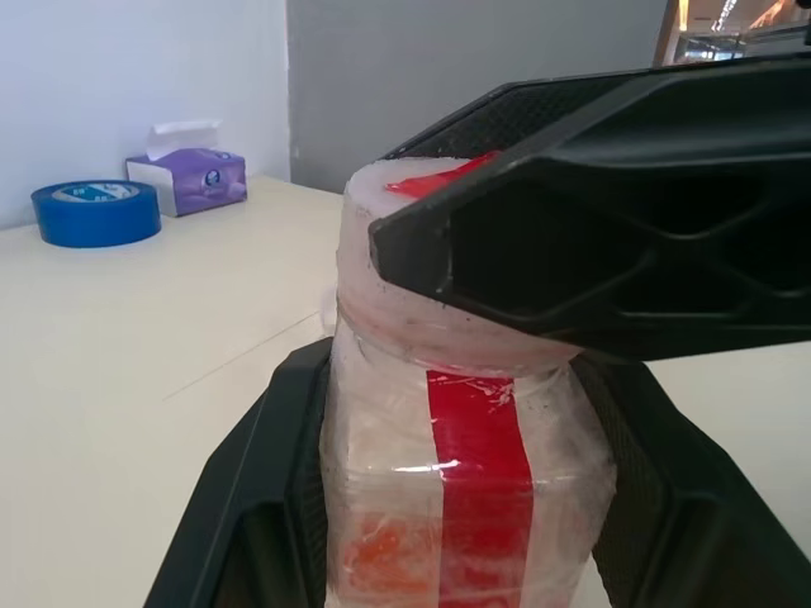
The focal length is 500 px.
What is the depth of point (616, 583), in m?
0.066
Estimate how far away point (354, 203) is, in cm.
6.3
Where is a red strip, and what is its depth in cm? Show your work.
Pixel: (477, 433)
Endpoints: (444, 491), (531, 486)
Apparent span = √((531 − 444)² + (491 − 486)²) = 87 px
True span ≈ 1.0 cm
Depth = focal length × true span ÷ apparent span = 500 × 1.0 ÷ 87 = 5.7 cm
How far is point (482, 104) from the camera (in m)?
0.076
